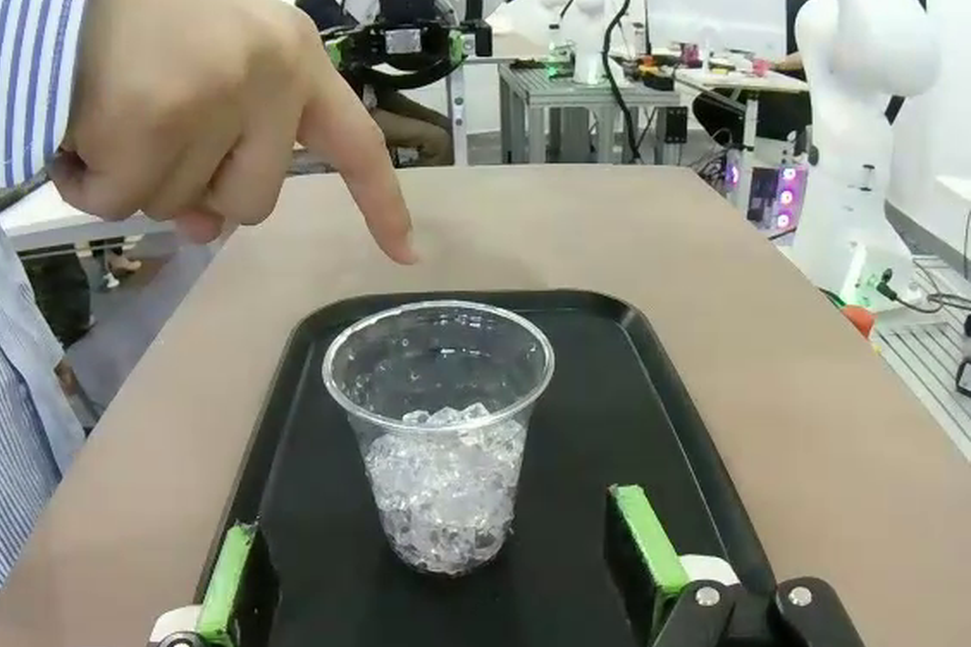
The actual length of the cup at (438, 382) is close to 118 millimeters.
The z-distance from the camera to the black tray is 256 millimeters.
